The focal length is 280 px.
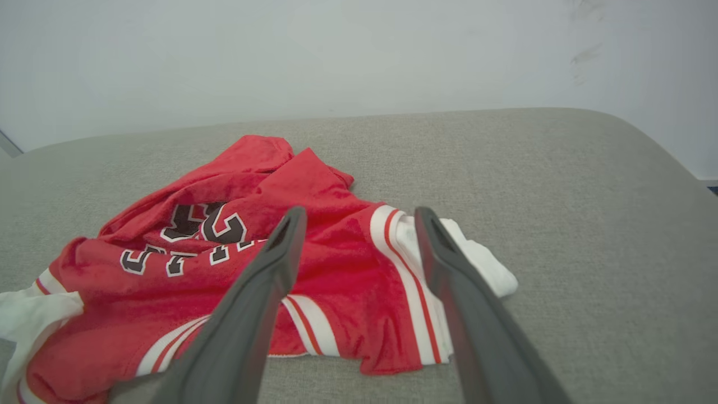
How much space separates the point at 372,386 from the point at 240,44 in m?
0.57

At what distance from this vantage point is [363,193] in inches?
10.75

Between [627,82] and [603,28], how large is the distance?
0.408 feet

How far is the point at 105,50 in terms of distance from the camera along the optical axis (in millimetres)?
529

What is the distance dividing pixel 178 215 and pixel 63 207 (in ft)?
0.72

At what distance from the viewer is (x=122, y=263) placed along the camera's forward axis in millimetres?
194

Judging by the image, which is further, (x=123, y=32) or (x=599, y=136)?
(x=123, y=32)

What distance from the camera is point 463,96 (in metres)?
0.53

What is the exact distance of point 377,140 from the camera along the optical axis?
0.35 meters

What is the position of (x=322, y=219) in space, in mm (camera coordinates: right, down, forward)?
(-29, 17, 223)

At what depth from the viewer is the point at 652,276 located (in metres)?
0.19

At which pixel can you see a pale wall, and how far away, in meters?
(280, 56), 0.512 meters

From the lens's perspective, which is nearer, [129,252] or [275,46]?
[129,252]

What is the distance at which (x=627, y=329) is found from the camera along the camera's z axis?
0.17m

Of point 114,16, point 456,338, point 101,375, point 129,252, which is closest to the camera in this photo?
point 456,338

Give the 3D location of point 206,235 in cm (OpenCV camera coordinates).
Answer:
(-12.5, 3.1, 22.5)

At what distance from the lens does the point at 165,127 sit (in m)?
0.64

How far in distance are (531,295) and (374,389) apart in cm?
12.3
